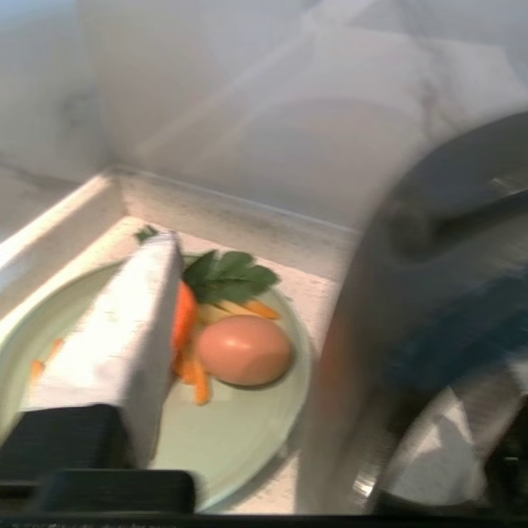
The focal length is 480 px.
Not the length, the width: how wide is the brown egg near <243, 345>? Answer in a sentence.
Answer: A grasp on the brown egg near <243, 345> requires a jaw opening of about 6.1 centimetres.
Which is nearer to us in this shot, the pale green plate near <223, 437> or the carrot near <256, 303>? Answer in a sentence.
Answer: Weighing the pale green plate near <223, 437> against the carrot near <256, 303> for camera distance, the nearer is the pale green plate.
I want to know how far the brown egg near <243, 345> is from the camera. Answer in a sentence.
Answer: The depth of the brown egg near <243, 345> is 29.5 centimetres.
